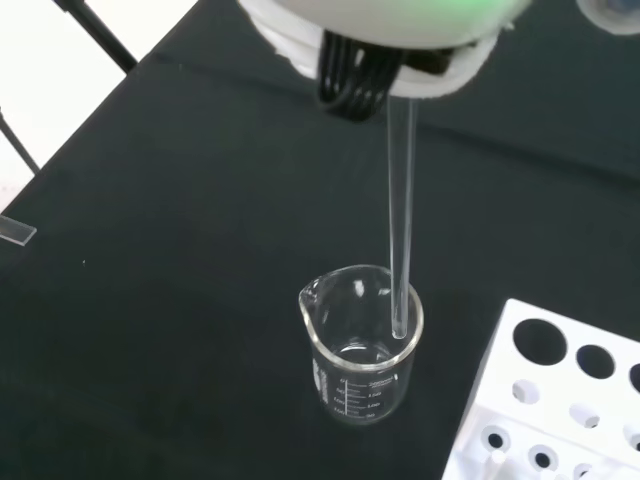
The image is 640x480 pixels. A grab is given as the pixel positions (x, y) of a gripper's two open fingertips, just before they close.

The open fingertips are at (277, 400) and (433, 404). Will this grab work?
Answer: No

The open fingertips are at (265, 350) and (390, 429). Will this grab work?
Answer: No

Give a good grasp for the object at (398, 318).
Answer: [[286, 331], [432, 342]]

